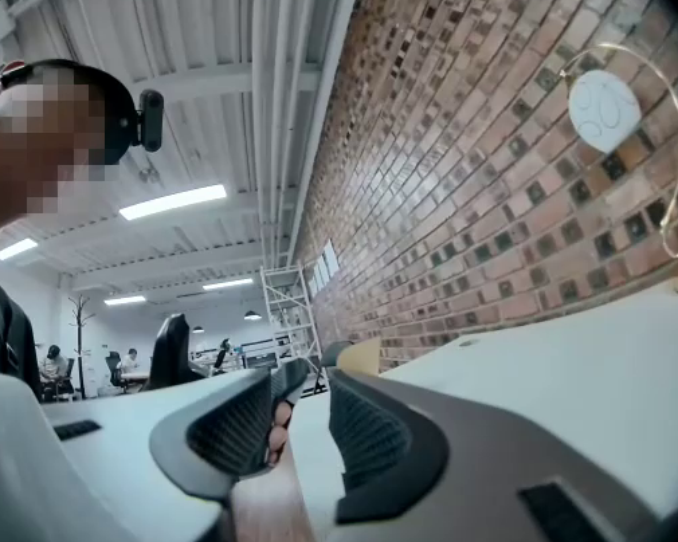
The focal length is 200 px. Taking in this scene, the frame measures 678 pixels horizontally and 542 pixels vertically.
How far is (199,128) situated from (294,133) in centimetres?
102.8

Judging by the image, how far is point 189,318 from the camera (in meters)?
4.17

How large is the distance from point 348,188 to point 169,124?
188.3cm

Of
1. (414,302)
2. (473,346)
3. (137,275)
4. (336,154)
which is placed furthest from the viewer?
(137,275)

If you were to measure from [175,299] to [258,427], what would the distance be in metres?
5.57

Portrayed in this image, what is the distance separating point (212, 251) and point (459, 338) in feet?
14.08

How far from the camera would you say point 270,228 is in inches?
119.33

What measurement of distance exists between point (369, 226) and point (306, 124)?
1.59 m

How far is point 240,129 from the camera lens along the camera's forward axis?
66.45 inches

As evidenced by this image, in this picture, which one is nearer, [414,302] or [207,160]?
[414,302]

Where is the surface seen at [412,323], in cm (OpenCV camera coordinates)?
(35.0, 24.7, 93.6)

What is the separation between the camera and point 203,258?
3552 mm

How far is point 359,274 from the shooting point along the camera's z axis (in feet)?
4.51

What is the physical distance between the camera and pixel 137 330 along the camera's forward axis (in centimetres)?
353.9

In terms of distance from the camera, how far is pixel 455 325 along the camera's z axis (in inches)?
27.85

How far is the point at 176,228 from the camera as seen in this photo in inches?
105.91

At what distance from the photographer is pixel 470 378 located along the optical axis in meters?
0.33

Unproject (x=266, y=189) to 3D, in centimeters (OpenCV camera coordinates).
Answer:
(-86.0, -99.7, 224.2)

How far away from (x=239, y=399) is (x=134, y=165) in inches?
113.35

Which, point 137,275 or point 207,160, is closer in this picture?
point 207,160

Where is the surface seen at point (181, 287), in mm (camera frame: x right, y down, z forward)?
(-3747, 438, 3964)

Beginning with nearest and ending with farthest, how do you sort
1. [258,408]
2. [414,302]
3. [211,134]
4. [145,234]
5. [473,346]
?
1. [258,408]
2. [473,346]
3. [414,302]
4. [211,134]
5. [145,234]
